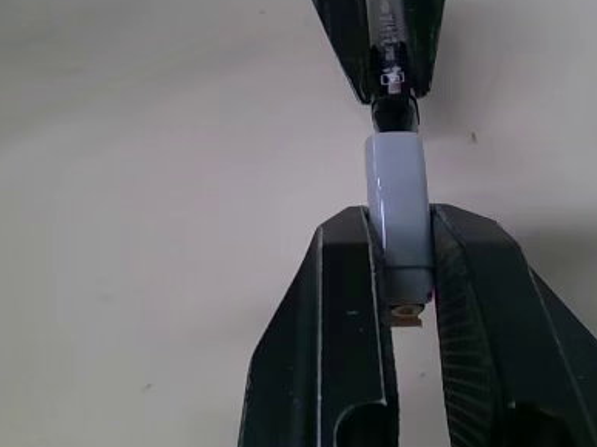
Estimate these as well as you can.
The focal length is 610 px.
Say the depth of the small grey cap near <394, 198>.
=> Roughly 9.4 centimeters.
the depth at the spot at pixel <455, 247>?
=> Roughly 7.9 centimeters.
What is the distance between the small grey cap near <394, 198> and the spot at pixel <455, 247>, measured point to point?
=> Roughly 1.8 centimeters.
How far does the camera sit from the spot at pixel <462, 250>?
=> Roughly 7.6 centimeters.
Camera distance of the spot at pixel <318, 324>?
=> Roughly 6.9 centimeters.
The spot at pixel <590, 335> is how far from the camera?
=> Roughly 6.6 centimeters.
